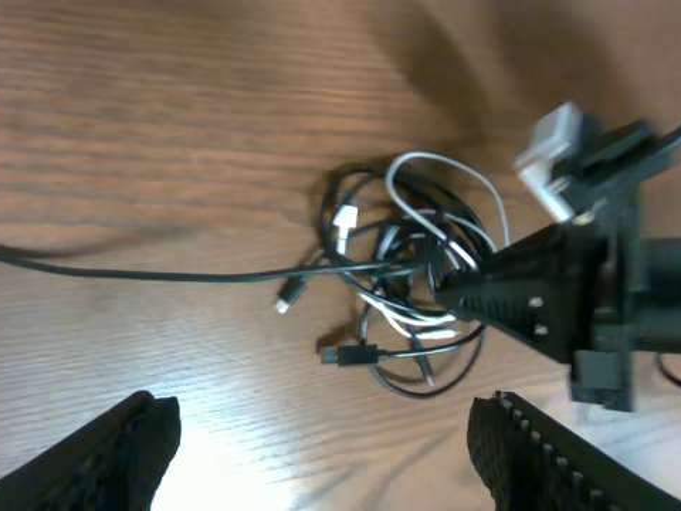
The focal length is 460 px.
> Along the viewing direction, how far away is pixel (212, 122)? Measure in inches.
about 11.2 in
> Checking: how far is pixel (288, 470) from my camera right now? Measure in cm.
about 32.0 cm
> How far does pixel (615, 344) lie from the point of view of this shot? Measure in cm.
about 20.8 cm
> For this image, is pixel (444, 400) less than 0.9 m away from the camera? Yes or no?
yes
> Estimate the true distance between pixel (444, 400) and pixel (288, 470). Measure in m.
about 0.137 m
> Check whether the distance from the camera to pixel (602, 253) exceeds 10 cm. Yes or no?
yes
